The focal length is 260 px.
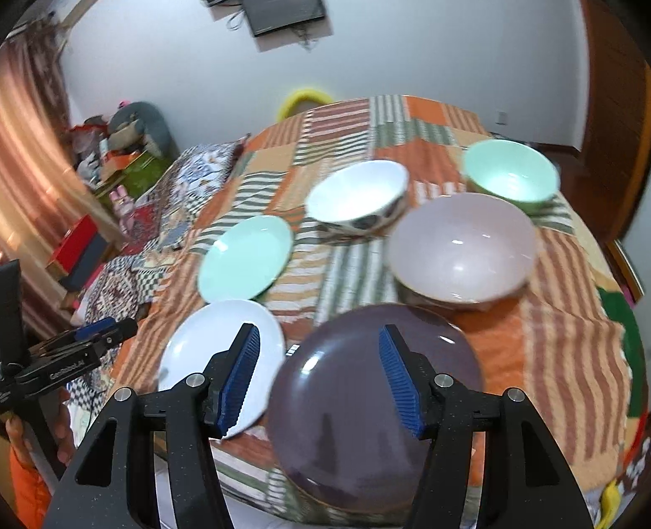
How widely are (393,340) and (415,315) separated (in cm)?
13.6

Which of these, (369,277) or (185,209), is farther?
(185,209)

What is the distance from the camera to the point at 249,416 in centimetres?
22.5

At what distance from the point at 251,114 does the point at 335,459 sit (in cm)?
161.2

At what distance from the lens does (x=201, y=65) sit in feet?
3.381

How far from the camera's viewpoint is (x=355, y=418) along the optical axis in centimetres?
19.0

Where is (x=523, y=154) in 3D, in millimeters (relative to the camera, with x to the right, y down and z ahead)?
(297, -165, 275)

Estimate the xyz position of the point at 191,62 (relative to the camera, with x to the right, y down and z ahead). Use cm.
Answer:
(-75.9, -117.7, 100.1)

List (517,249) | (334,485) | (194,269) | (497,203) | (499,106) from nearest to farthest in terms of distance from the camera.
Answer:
(334,485) → (517,249) → (497,203) → (194,269) → (499,106)

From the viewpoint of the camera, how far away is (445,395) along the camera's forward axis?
0.067 meters

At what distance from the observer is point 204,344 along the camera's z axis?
0.318 metres

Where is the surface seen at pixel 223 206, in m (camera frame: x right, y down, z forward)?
(-0.244, -0.141, 0.582)

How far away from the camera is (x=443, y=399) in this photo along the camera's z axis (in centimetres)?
6.7

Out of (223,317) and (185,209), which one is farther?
(185,209)

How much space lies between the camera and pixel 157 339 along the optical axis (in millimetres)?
330

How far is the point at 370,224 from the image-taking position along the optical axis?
0.307 metres

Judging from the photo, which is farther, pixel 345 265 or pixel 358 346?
pixel 345 265

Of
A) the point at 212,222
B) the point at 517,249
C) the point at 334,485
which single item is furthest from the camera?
the point at 212,222

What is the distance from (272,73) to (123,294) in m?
1.297

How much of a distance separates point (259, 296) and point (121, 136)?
165.7cm

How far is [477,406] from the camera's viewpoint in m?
0.064

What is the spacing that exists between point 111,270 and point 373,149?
0.844 meters

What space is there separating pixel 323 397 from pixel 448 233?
0.704 feet
